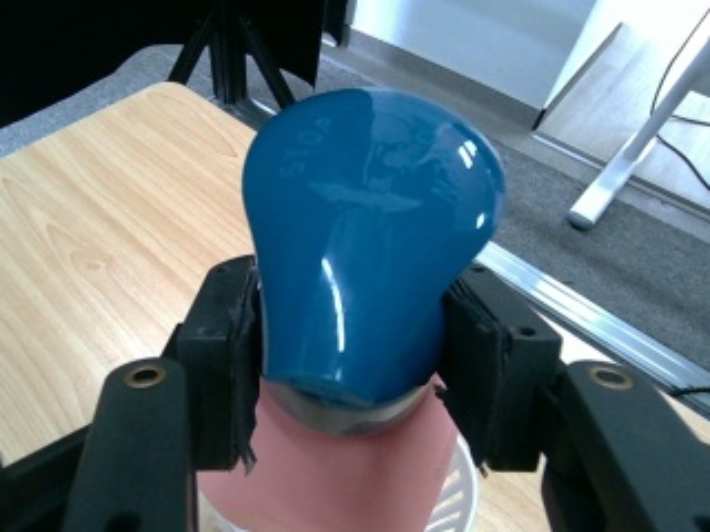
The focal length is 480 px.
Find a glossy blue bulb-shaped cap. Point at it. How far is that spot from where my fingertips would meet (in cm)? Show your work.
Where the fingertips would meet: pixel (341, 293), depth ≈ 11.2 cm
Glossy blue bulb-shaped cap: pixel (373, 178), depth ≈ 7.6 cm
Forward = object depth - fingertip depth = 7.6 - 11.2 = -3.6 cm
Right of the fingertips ≈ 0.2 cm
Down from the fingertips ≈ -2.0 cm
Distance = sqrt(forward^2 + right^2 + down^2) = sqrt((-3.6)^2 + 0.2^2 + (-2.0)^2) = 4.1 cm
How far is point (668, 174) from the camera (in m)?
1.407
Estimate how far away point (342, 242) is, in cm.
7.3
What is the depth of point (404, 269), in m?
0.074
